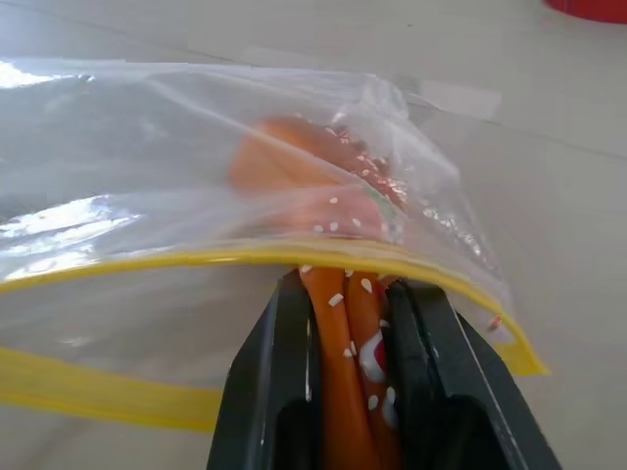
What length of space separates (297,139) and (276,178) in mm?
16

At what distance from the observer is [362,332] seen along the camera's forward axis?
0.07 meters

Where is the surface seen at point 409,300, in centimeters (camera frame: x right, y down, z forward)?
(2.0, 1.2, 7.4)

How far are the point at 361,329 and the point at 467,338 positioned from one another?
1.9 centimetres

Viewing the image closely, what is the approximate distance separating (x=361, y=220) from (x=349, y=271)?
1.7cm

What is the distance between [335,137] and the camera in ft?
0.40

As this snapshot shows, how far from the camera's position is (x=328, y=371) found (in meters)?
0.07

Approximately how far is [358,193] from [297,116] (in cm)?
4.9

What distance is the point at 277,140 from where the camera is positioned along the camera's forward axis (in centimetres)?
12.2

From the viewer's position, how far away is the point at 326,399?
0.208 feet

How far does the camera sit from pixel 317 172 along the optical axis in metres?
0.11

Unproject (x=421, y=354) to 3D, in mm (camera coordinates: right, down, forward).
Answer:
(19, 20, 63)

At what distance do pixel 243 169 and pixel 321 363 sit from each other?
74 mm

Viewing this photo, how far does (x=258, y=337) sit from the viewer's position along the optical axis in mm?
69

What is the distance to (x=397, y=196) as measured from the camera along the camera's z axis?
0.372 feet

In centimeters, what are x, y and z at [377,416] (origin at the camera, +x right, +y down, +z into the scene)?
(1.2, 3.0, 6.3)

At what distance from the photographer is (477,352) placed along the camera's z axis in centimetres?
6.4
